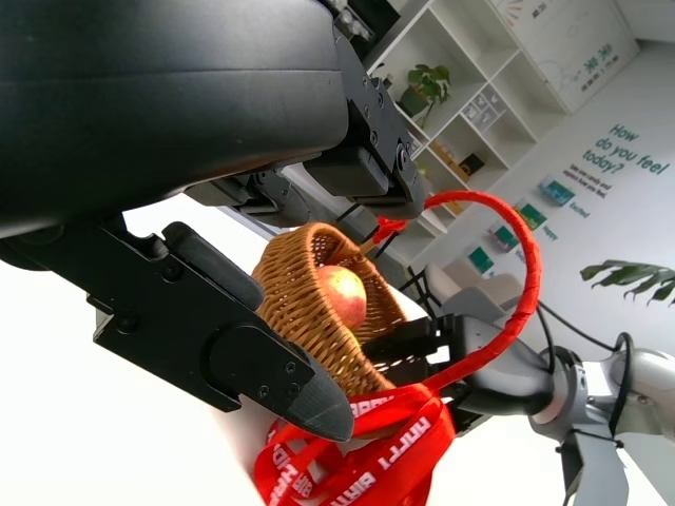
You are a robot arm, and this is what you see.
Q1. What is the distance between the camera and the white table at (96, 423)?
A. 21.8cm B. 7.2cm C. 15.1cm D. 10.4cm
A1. A

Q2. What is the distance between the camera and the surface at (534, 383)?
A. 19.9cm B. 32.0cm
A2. B

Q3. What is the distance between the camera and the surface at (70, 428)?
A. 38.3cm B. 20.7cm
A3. B

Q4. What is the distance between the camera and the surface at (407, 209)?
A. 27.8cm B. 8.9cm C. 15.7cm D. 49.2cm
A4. C

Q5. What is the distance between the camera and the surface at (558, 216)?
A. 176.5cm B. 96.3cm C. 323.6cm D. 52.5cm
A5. C

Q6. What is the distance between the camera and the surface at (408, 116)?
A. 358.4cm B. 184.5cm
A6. A

